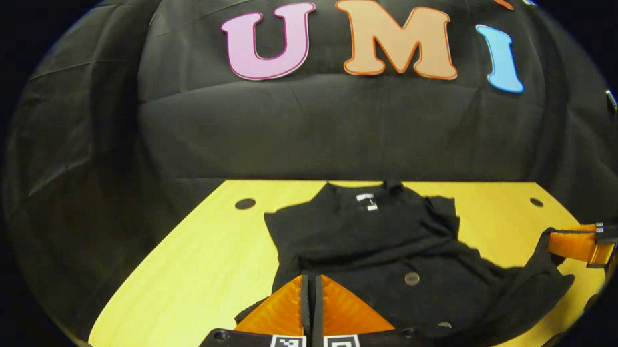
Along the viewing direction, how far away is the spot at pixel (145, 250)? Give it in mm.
632
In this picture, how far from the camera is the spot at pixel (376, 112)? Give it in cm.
54.2
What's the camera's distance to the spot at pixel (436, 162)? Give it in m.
0.567
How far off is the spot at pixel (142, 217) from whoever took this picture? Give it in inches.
26.4
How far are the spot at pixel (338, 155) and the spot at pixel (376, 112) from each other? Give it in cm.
18.1
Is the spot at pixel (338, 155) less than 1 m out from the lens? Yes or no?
yes
